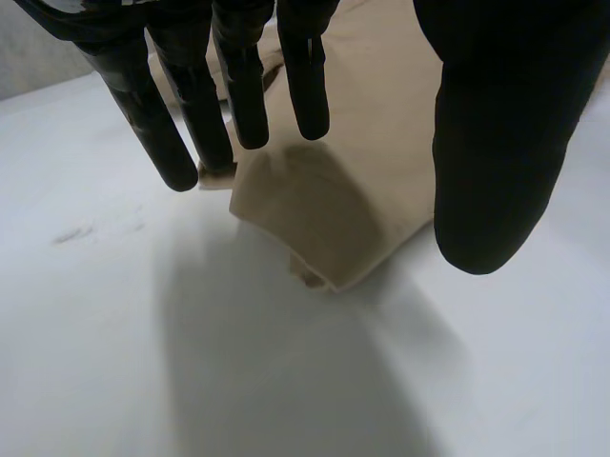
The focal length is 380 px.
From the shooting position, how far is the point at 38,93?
635 millimetres

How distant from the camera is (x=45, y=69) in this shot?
657mm

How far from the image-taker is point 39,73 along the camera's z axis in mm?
657

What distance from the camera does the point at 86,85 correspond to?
624 millimetres

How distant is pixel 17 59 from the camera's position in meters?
0.638

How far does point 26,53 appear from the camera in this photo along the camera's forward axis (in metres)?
0.637
